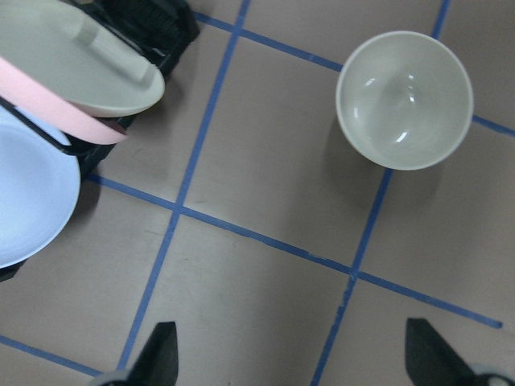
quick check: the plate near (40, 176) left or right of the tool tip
Left.
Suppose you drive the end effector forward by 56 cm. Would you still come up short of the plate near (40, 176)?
No.
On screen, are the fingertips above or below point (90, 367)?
Above.
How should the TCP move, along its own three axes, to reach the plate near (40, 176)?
Left: 28.1 cm, up: 4.6 cm and forward: 29.7 cm.
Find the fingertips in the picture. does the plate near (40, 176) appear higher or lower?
Higher.
